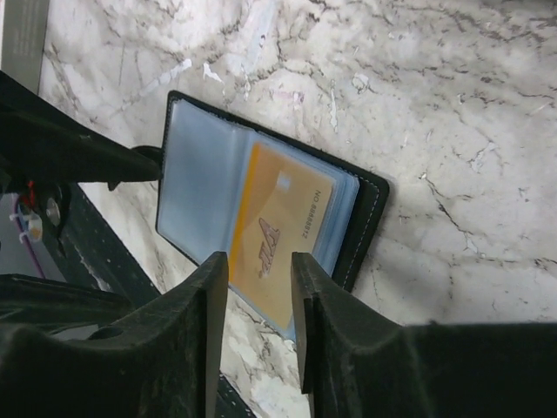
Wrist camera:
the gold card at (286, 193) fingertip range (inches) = 1.9
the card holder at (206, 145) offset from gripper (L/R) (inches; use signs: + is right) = -1.3
